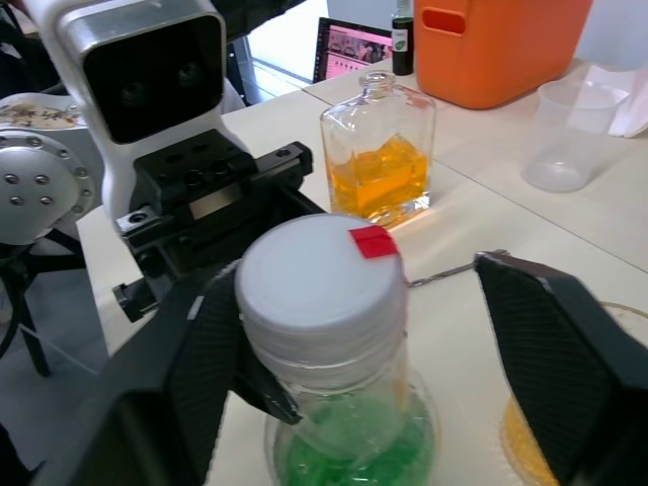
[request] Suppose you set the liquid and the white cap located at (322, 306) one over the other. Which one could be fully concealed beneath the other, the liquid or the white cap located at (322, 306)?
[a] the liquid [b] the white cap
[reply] b
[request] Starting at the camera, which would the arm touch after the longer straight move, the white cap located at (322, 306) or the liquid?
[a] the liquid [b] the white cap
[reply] a
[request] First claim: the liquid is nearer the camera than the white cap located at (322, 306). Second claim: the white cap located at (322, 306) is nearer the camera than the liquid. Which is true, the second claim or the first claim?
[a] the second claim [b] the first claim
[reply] a
